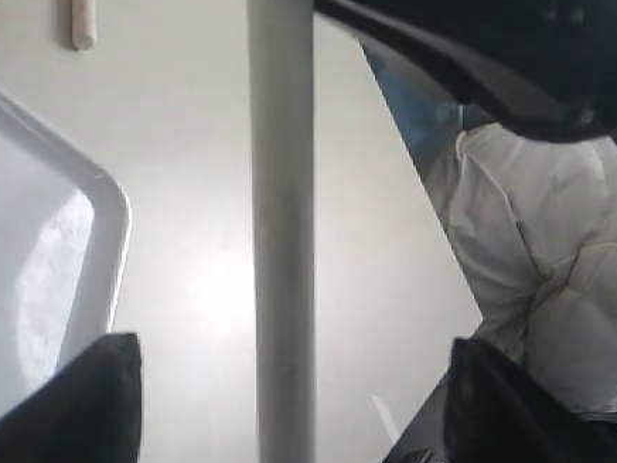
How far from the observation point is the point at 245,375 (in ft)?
1.470

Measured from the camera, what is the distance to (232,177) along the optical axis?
526 millimetres

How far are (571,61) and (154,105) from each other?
0.385 m

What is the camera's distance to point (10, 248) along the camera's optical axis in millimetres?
330

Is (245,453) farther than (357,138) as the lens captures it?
No

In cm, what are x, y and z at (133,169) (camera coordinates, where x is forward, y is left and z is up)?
(43.0, 10.9, 3.9)

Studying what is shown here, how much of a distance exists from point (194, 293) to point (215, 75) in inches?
8.33

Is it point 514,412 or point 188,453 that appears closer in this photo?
point 514,412

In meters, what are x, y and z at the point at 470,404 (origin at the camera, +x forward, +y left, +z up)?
(0.108, -0.025, -0.026)

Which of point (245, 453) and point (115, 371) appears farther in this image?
point (245, 453)

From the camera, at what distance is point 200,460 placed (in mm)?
386

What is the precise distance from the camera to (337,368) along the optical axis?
0.550m

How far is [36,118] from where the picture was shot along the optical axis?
1.192 feet

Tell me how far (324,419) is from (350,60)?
20.31 inches

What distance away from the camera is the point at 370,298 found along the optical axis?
654 millimetres

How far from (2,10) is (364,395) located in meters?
0.383

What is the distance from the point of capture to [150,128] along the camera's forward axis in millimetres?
461

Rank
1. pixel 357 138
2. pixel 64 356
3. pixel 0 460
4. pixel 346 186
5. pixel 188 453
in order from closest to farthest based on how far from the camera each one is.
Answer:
pixel 0 460
pixel 64 356
pixel 188 453
pixel 346 186
pixel 357 138

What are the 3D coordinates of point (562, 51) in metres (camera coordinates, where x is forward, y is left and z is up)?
(0.126, -0.046, 0.032)

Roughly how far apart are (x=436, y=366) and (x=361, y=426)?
0.201 m

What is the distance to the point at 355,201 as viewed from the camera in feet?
2.344

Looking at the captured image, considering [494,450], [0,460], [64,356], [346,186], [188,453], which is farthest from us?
[346,186]

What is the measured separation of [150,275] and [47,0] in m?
0.180
